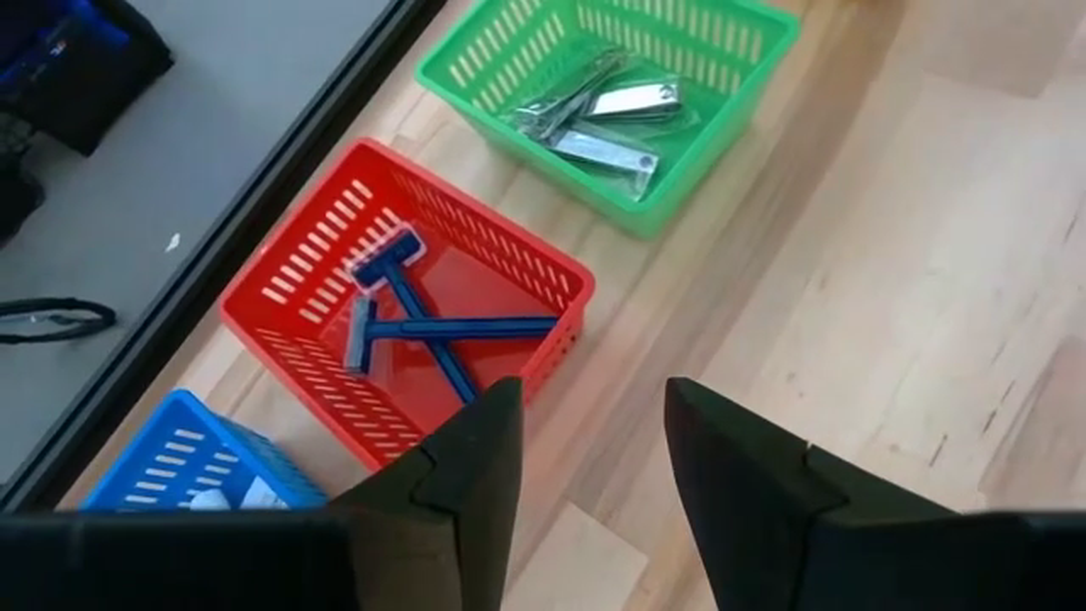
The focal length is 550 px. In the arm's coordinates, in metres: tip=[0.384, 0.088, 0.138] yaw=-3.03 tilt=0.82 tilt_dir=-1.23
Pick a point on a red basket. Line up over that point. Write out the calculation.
Red basket: pixel (291, 314)
Going straight down, the gripper lands at: (652, 493)
Error right in the picture: about -0.178 m
Error up in the picture: about 0.091 m
Picture right, in the arm's axes = (cos(yaw), sin(yaw)) = (cos(-3.03), sin(-3.03)) = (-0.994, -0.111)
Picture up, in the arm's axes = (-sin(yaw), cos(yaw)) = (0.111, -0.994)
Move = error right * picture right + error up * picture up = -0.178 * (-0.994, -0.111) + 0.091 * (0.111, -0.994) = (0.187, -0.071) m
Target = tip + move = (0.384, 0.088) + (0.187, -0.071) = (0.571, 0.017) m
Length of the move = sqrt(0.187^2 + (-0.071)^2) = 0.200 m
Lined up before moving (within 0.02 m)? 0.200 >= 0.02, so no
